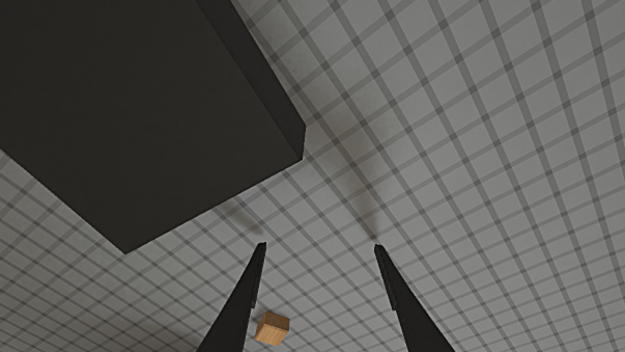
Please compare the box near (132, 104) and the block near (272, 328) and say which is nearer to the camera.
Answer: Should be the box.
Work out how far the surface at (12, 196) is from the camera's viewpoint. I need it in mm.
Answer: Its depth is about 153 millimeters.
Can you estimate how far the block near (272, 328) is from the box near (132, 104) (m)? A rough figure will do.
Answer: My estimate is 0.17 meters.
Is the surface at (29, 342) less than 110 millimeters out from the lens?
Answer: No
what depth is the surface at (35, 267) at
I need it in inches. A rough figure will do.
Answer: Somewhere near 7 inches.
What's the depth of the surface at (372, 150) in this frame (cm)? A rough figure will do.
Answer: About 14 centimeters.
